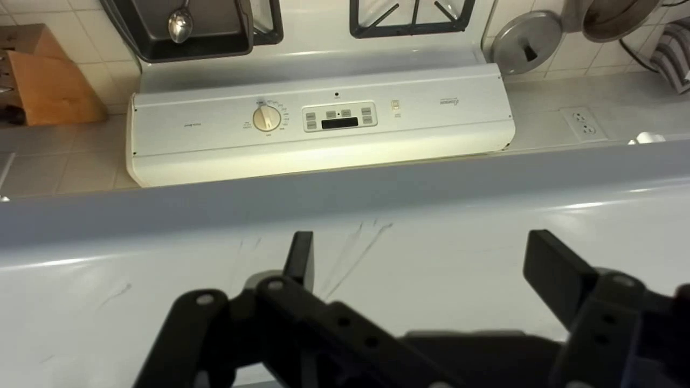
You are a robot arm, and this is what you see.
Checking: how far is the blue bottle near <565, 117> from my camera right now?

Not in the image.

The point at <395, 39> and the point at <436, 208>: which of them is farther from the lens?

The point at <395, 39>.

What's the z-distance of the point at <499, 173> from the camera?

About 241 millimetres.

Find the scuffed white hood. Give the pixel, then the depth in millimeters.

<425, 269>, 254 millimetres

